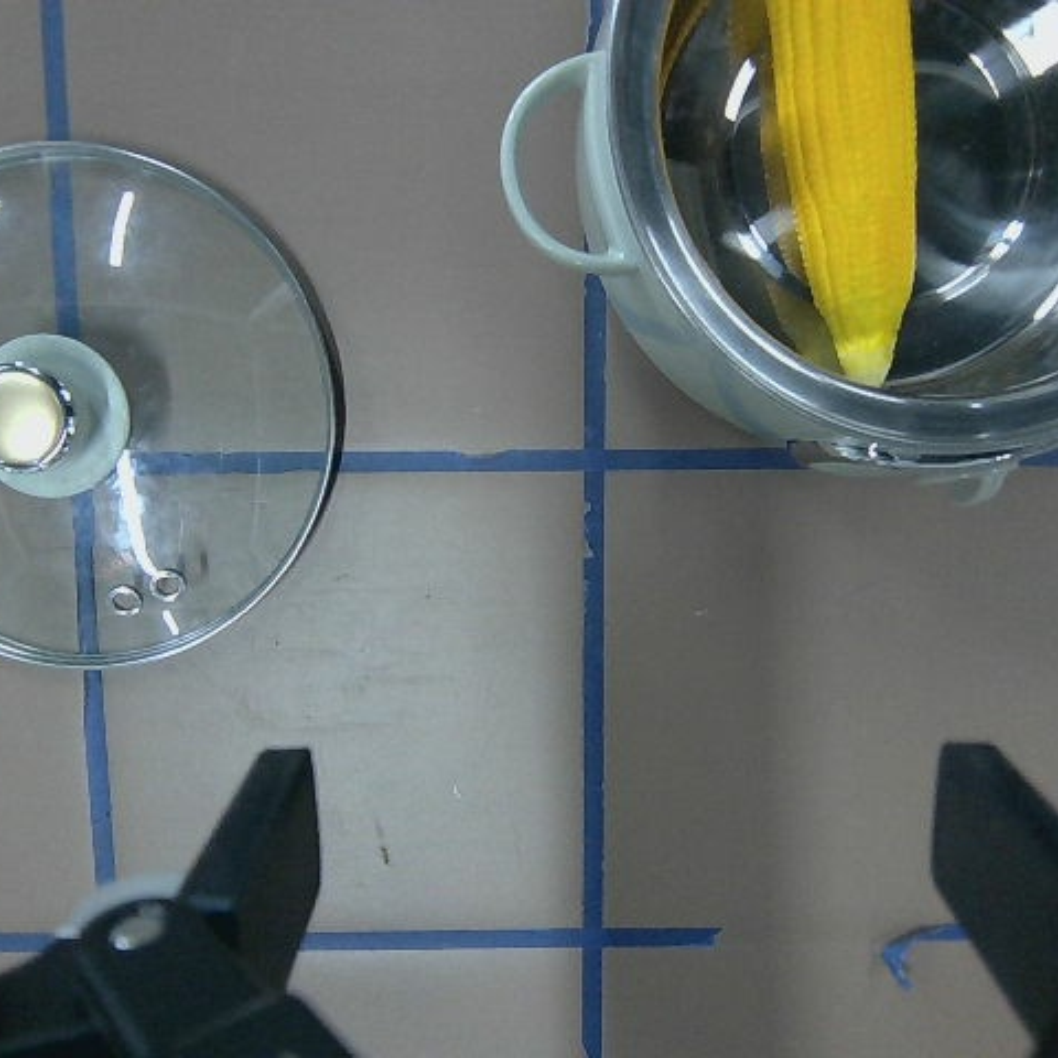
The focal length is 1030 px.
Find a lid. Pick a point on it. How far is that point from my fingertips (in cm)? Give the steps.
Where the fingertips would meet: at (623, 776), depth ≈ 15.9 cm
Lid: at (82, 428), depth ≈ 43.2 cm
Ahead = object depth - fingertip depth = 43.2 - 15.9 = 27.3 cm
Right of the fingertips ≈ -20.7 cm
Down from the fingertips ≈ -7.9 cm
Distance = √(ahead² + right² + down²) = √(27.3² + (-20.7)² + (-7.9)²) = 35.2 cm
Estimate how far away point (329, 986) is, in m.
0.516
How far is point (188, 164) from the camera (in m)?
0.465
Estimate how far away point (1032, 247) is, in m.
0.419
